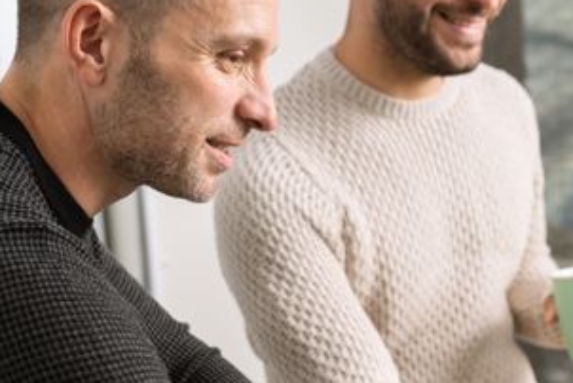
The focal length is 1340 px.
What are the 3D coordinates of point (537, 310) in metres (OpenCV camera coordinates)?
(0.37, 0.17, 1.93)

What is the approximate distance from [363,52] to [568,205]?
3.84 feet

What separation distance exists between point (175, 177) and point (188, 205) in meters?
1.41

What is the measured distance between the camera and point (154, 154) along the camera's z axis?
119cm

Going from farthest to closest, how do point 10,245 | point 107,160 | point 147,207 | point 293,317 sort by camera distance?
point 147,207
point 293,317
point 107,160
point 10,245

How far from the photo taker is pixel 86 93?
1.18 m

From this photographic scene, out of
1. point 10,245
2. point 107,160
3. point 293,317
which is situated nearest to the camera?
point 10,245

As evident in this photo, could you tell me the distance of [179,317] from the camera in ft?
8.67

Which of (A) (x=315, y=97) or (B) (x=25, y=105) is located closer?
(B) (x=25, y=105)

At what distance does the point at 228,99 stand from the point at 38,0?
0.19 m

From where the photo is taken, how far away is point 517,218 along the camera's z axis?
6.59 feet

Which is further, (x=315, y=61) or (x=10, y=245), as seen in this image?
(x=315, y=61)

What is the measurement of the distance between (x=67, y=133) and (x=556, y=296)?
2.24ft

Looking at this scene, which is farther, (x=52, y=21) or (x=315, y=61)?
(x=315, y=61)

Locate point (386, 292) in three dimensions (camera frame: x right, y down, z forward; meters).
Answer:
(0.14, 0.14, 1.85)

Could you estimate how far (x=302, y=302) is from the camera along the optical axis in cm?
165

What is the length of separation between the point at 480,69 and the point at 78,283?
130 centimetres

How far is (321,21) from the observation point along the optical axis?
9.17ft

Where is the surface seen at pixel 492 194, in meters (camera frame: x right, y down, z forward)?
(0.31, 0.00, 1.99)

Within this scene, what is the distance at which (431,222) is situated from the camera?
75.0 inches

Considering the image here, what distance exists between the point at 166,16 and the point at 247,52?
0.09 m

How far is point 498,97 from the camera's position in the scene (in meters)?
2.14

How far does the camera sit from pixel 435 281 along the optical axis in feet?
6.17
